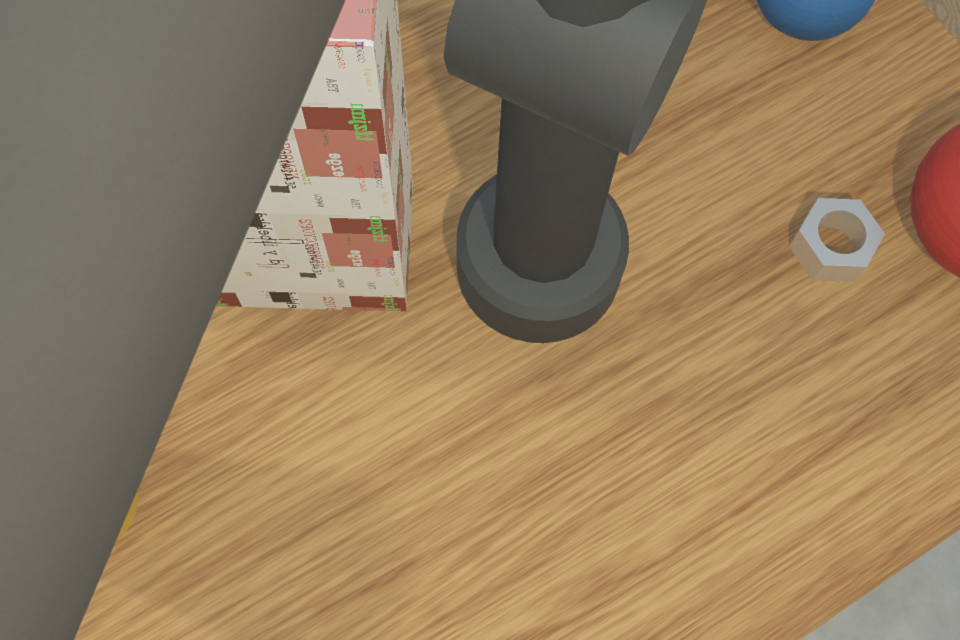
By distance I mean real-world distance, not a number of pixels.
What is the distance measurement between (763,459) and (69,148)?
0.413 metres

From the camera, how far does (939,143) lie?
0.467 m

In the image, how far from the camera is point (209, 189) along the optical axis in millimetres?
95

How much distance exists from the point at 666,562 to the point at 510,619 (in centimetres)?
6.7

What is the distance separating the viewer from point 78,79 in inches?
3.31

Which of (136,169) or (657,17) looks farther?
(657,17)

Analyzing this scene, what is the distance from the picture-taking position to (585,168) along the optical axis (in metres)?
0.365

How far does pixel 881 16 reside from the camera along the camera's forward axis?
1.780 ft

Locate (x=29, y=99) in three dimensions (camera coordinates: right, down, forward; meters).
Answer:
(-0.034, -0.017, 0.084)

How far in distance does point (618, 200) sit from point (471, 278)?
91mm

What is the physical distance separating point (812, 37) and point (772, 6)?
0.024 meters

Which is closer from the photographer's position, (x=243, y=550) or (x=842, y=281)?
(x=243, y=550)

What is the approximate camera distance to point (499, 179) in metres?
0.402

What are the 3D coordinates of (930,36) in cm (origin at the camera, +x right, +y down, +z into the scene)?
(21.8, -13.7, 53.9)

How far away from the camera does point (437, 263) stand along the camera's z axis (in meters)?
0.492

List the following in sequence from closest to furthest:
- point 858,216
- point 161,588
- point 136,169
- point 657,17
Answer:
1. point 136,169
2. point 657,17
3. point 161,588
4. point 858,216

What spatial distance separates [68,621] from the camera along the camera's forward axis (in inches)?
4.20

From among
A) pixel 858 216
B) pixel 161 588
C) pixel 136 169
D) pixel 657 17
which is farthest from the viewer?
pixel 858 216

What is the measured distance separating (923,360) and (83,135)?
17.85 inches

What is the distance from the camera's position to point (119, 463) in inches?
4.01

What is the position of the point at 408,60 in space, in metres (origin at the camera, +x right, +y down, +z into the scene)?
(-0.034, -0.123, 0.529)

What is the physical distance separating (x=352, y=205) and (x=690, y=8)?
0.465 feet
